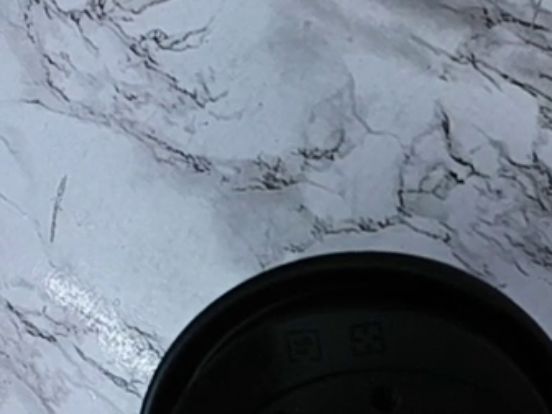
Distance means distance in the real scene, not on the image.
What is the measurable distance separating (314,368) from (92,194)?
172 millimetres

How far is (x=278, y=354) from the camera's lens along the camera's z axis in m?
0.09

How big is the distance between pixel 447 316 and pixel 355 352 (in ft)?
0.06

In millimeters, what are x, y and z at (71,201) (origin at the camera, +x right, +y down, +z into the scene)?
(-89, -2, 237)

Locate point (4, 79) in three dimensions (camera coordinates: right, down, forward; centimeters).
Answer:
(-13.4, -5.9, 25.1)

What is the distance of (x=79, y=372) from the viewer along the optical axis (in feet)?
0.75

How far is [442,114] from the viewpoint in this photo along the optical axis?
0.21m

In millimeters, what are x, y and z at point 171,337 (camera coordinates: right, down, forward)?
(-43, 52, 223)

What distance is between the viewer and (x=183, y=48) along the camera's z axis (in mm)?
236

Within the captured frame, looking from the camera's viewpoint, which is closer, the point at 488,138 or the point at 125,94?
the point at 488,138

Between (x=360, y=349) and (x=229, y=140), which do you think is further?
(x=229, y=140)

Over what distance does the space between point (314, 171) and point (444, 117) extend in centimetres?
5.6

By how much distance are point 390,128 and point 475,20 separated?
0.06 metres

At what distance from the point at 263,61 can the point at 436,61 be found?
0.07 metres

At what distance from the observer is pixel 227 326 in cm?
10.2

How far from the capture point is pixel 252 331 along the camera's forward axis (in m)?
0.09

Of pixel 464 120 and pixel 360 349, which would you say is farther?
pixel 464 120

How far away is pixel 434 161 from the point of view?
214 millimetres

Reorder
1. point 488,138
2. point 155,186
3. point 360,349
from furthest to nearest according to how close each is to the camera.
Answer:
1. point 155,186
2. point 488,138
3. point 360,349

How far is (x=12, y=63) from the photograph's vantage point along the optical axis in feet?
0.82

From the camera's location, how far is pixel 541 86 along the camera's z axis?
209mm

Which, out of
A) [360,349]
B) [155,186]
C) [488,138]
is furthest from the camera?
[155,186]

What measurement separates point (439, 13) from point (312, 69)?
0.06 metres
